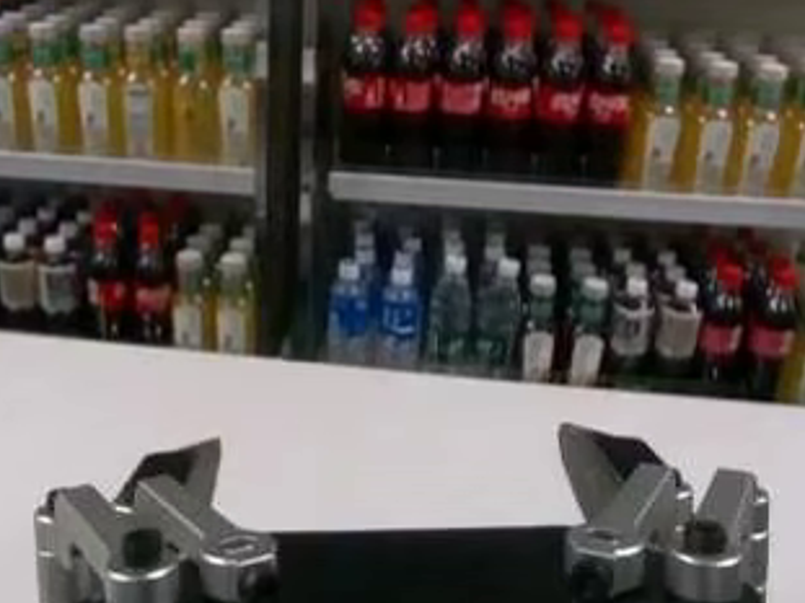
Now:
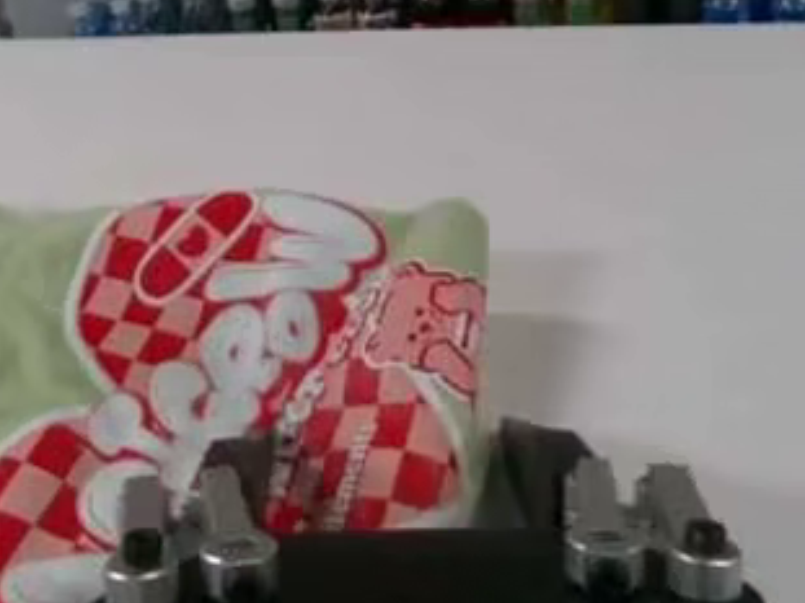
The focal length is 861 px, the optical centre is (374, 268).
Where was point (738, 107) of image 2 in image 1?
[153, 418]
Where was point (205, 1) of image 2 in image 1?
out of view
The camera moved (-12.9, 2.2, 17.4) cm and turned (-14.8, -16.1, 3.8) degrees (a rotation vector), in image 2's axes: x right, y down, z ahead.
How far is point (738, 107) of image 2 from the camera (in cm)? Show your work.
Match in image 1: (153, 418)
Lens distortion: small
Without the rotation = (153, 418) rotated by (14.8, 16.1, -3.8) degrees = (405, 197)
Disparity in x = 405 − 738 = -333 px
Pixels from centre = 405 − 374 = 31 px
Depth = (focal length × move right − pixels from centre × move ahead) ÷ disparity = (861 × (-12.9) − 31 × 17.4) ÷ (-333) = (-11106.9 − 539.4) ÷ (-333) = -11646.3 ÷ (-333) = 35.0 cm
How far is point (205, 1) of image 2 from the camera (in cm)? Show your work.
Match in image 1: out of view, so can't triangulate
Depth by eye ≈ 135.3 cm
